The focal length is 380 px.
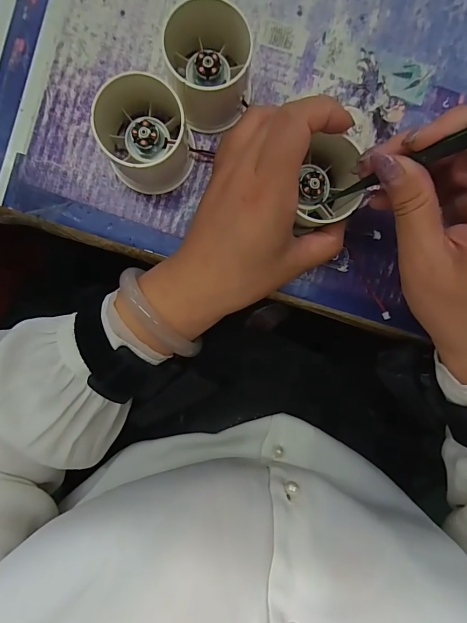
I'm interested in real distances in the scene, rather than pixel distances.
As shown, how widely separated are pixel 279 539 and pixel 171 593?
58 mm

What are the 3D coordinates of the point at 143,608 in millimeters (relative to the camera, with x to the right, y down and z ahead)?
(-38, 124, 158)

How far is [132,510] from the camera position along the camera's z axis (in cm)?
18.6

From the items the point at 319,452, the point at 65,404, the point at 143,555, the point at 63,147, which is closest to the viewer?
the point at 143,555

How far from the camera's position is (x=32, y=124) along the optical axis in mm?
251

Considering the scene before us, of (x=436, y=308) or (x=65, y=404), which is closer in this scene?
(x=436, y=308)

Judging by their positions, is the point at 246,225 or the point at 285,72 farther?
the point at 285,72

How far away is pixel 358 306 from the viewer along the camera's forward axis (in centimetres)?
26.7

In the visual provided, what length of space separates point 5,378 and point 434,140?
0.258m

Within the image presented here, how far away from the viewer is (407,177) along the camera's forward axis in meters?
0.176

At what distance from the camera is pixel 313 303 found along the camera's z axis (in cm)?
26.7

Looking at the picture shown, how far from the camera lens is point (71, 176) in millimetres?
252

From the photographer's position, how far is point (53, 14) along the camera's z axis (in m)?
0.247

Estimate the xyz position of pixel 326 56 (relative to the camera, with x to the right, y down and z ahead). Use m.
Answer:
(0.064, -0.174, 0.257)

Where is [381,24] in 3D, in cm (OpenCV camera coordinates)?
(10.1, -19.7, 25.8)

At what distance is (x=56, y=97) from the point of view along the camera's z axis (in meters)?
0.250

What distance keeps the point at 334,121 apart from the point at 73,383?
0.685 feet

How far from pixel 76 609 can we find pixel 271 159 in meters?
0.214

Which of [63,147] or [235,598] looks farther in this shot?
[63,147]

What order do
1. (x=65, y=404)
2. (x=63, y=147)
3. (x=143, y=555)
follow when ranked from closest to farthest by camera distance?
(x=143, y=555), (x=65, y=404), (x=63, y=147)

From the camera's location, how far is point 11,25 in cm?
24.6

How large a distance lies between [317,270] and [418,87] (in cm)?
14.5

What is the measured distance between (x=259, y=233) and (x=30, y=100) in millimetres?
186
